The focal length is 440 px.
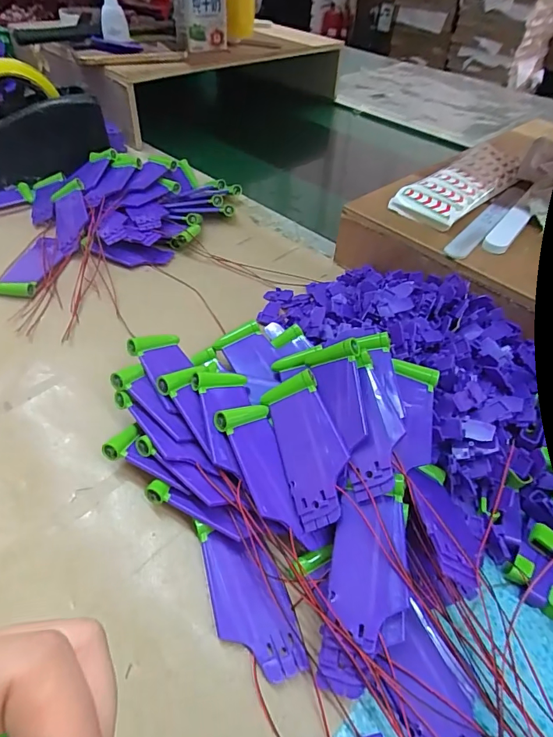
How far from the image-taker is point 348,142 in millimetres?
791

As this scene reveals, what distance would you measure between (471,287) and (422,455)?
0.167m

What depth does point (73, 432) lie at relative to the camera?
0.978 feet

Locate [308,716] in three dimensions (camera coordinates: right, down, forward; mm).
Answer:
(14, 158, 199)

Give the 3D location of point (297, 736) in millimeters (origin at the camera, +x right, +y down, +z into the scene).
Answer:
(9, 162, 194)

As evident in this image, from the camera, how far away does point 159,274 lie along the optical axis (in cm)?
42.3

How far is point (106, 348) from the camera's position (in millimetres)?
354

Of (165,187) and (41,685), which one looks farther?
(165,187)

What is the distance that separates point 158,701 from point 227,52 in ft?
2.581

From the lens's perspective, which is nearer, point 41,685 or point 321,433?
point 41,685

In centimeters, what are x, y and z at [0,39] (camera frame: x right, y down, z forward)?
(-44.2, -52.7, 70.4)

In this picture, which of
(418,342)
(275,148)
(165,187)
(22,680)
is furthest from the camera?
(275,148)

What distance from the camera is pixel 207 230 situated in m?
0.479

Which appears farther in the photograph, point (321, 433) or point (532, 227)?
point (532, 227)

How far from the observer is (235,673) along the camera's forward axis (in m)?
0.210

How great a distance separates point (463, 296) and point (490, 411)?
0.098 meters

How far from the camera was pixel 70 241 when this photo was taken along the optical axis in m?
0.432

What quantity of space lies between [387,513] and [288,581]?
64mm

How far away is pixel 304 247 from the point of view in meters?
0.474

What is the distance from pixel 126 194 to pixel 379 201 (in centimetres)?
26.3

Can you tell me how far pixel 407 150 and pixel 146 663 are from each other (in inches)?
31.90

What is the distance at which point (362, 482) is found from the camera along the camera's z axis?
0.235 m

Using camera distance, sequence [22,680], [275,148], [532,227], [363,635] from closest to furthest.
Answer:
[22,680] → [363,635] → [532,227] → [275,148]
